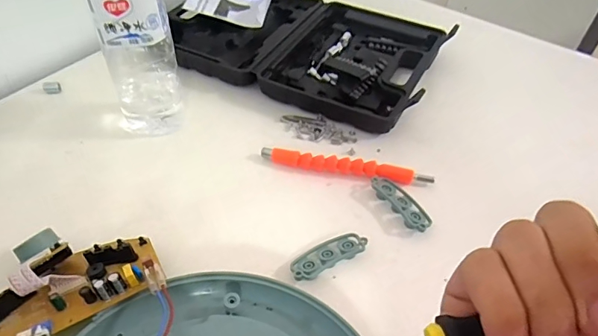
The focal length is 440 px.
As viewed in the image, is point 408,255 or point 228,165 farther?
point 228,165

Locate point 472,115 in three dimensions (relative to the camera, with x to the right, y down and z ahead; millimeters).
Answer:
(202, -60, 538)

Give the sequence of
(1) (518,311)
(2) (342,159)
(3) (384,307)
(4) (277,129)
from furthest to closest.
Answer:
(4) (277,129)
(2) (342,159)
(3) (384,307)
(1) (518,311)

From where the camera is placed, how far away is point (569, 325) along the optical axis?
0.157 meters

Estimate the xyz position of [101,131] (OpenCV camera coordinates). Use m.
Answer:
(-0.217, -0.039, 0.478)

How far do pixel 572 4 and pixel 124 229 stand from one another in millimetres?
1295

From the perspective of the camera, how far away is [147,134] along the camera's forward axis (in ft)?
1.573

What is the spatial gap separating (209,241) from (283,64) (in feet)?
0.849

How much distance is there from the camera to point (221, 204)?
41.1 cm

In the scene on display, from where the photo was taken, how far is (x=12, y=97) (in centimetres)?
51.3

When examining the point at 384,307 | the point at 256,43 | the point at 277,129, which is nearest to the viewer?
the point at 384,307

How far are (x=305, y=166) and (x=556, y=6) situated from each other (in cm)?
113.5

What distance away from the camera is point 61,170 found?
17.24 inches

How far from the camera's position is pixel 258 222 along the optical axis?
398 mm

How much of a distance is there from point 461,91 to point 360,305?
0.337 metres

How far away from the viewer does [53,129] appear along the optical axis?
0.483m

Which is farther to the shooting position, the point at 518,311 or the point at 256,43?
the point at 256,43

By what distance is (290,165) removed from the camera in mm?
439

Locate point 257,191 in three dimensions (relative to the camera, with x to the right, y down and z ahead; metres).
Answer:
(-0.040, 0.024, 0.421)

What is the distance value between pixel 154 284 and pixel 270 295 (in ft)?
0.286

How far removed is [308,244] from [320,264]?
0.027 m

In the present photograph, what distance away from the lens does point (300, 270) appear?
0.355 m

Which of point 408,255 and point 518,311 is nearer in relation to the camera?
point 518,311
